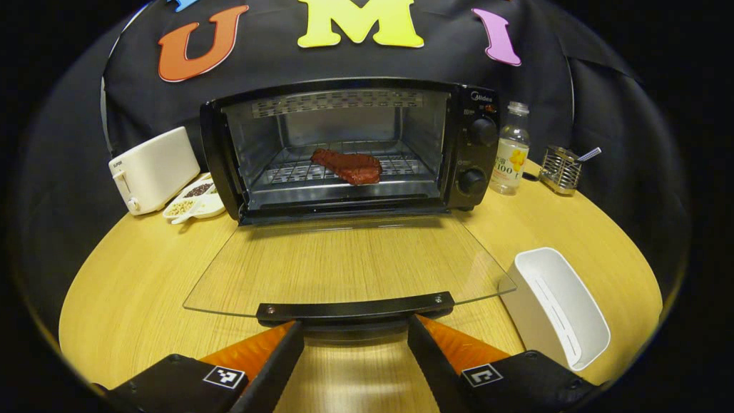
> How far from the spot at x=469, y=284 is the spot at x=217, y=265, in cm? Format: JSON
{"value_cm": 27.7}
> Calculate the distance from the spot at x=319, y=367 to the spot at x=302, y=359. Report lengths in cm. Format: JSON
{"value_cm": 1.5}
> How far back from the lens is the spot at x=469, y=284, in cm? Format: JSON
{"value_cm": 19.5}
